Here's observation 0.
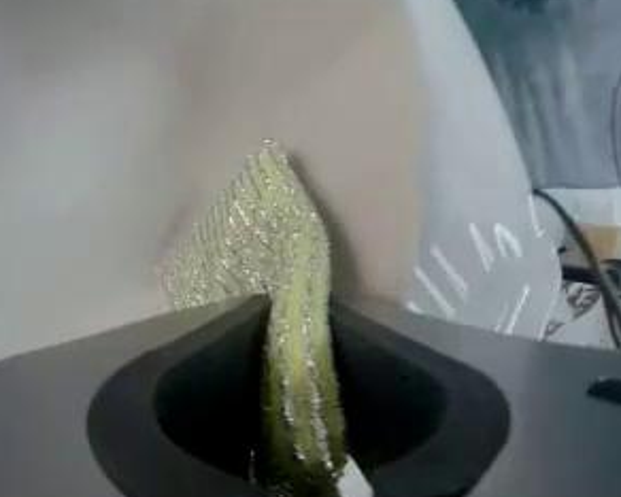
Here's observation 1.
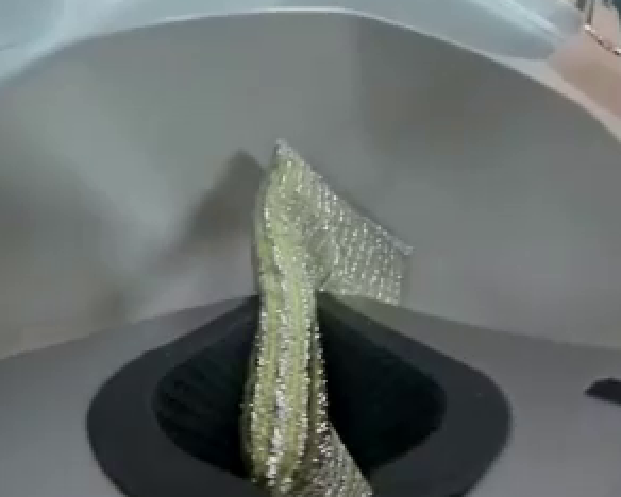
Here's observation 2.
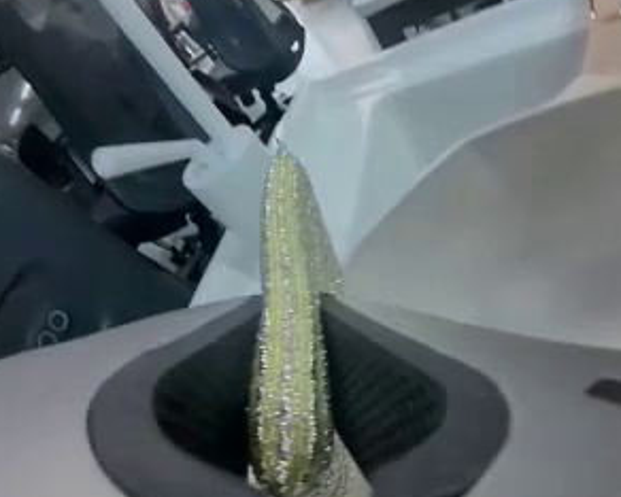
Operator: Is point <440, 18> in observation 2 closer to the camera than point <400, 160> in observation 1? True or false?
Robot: False.
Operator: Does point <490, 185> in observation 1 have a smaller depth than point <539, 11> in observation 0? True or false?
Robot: True.
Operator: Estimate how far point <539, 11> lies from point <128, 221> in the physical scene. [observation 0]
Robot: Roughly 36.1 cm.
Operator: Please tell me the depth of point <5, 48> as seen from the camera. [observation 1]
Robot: Roughly 7.2 cm.
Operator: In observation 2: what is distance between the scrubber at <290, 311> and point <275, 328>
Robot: Roughly 0.7 cm.
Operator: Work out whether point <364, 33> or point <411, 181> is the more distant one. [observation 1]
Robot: Point <411, 181>.
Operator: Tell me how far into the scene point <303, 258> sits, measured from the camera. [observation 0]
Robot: Roughly 11.0 cm.
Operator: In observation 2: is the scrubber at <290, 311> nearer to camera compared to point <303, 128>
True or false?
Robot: True.
